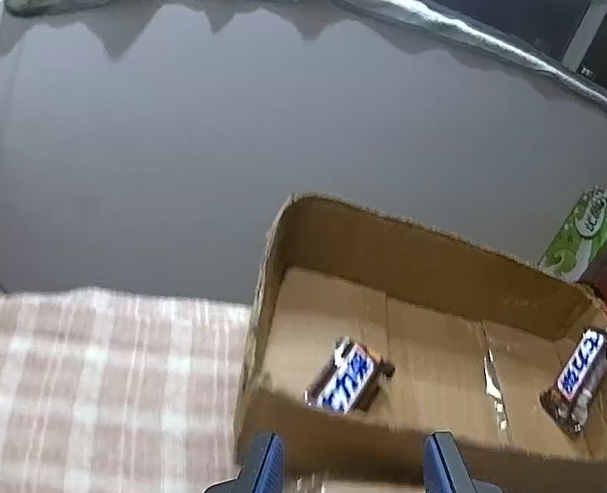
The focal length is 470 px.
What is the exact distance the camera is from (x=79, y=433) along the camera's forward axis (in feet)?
0.654

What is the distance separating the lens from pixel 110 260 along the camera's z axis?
73.4 centimetres

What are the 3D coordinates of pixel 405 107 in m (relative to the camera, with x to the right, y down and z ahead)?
(0.149, -0.214, 0.678)

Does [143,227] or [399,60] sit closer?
[399,60]

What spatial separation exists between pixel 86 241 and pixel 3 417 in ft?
1.824

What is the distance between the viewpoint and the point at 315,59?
61.1 cm

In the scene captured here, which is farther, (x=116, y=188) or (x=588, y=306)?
(x=116, y=188)

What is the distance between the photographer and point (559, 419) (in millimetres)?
274

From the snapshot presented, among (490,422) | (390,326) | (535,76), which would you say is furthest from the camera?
(535,76)

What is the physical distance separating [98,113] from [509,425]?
612 mm

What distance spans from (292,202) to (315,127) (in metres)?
0.400

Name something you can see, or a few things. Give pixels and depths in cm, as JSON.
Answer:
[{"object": "open cardboard box", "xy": [439, 269], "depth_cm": 33.3}]

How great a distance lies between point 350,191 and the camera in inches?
29.59

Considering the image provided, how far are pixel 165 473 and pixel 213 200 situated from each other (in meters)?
0.550

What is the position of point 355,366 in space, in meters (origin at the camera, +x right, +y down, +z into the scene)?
(0.028, 0.065, 0.247)

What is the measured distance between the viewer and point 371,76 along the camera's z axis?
640 mm

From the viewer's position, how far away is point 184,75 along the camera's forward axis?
589mm

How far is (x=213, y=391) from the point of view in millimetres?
244
